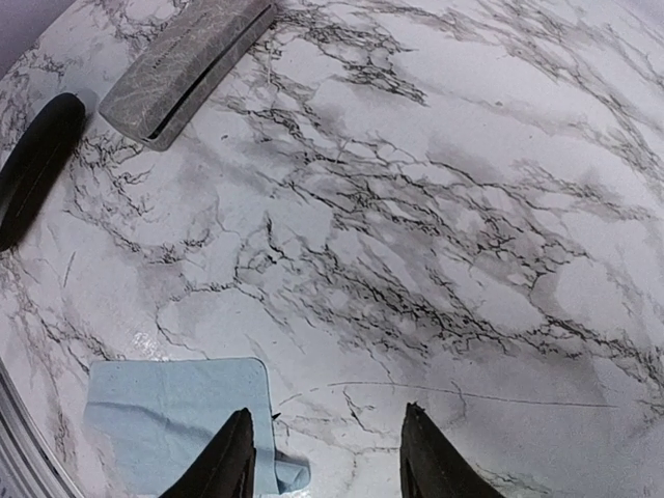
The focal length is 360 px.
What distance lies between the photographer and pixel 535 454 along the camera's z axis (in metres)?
0.160

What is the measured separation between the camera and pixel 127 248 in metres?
0.228

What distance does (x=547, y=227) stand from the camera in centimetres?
19.7

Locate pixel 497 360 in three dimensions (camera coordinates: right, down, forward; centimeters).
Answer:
(9.9, 6.5, 18.0)

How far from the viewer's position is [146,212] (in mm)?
234

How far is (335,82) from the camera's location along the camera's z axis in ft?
0.803

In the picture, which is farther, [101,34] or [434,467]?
[101,34]

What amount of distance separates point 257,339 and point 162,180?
13.5 centimetres

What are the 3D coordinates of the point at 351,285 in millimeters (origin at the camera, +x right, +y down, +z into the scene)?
(16, 22, 202)

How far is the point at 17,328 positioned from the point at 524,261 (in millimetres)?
390

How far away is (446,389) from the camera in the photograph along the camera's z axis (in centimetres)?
18.0

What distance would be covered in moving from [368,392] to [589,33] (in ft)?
1.235

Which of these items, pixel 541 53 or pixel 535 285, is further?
pixel 541 53

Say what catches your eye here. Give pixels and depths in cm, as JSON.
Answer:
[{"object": "blue cloth", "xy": [170, 414], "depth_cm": 19.1}]

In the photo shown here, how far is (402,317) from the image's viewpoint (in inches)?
7.63

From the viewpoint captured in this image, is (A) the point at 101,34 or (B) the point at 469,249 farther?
(A) the point at 101,34

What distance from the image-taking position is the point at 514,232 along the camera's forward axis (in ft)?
0.652

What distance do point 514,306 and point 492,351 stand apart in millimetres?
29
